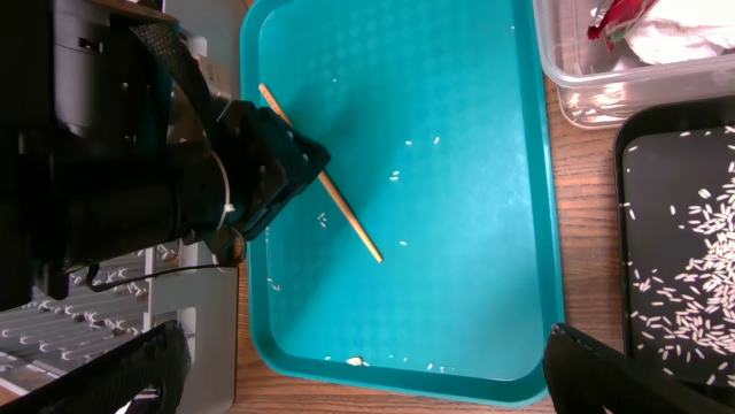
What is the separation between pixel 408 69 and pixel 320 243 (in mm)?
187

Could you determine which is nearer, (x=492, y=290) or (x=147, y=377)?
(x=147, y=377)

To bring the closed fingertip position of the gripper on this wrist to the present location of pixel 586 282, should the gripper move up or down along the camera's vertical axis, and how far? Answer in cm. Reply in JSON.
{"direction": "down", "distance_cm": 2.2}

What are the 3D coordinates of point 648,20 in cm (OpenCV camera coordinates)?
(18.0, -11.7, 23.3)

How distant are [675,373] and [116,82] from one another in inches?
13.98

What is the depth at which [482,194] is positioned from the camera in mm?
307

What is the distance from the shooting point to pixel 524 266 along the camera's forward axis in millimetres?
290

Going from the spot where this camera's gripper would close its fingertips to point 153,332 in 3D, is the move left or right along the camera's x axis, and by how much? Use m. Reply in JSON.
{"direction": "left", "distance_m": 0.047}

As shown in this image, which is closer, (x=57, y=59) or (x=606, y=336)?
(x=57, y=59)

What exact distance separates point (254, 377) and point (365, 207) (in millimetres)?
236

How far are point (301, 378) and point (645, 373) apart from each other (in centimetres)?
37.3

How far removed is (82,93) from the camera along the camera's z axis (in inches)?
5.51

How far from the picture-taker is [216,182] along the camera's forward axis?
218 mm

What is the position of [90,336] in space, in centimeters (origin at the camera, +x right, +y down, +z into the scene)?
(-34.0, 16.2, 45.8)

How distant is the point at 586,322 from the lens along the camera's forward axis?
27.2 cm

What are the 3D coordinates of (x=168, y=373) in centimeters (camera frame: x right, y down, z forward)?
(-4.6, 3.9, 8.6)

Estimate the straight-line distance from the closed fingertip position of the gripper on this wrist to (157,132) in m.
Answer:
0.136

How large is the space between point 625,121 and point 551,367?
0.226 meters

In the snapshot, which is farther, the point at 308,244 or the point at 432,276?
the point at 308,244

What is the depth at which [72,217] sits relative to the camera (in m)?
0.156

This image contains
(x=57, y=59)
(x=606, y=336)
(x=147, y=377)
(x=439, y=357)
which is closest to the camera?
(x=147, y=377)

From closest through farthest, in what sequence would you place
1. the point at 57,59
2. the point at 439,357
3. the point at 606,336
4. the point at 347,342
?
1. the point at 57,59
2. the point at 606,336
3. the point at 439,357
4. the point at 347,342

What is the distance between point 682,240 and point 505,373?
0.510 feet

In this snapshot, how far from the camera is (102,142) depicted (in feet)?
0.497

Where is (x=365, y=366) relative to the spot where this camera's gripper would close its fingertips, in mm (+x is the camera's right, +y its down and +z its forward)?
(2, 116, 254)

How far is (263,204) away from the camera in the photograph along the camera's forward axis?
0.243 meters

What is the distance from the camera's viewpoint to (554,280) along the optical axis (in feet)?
0.899
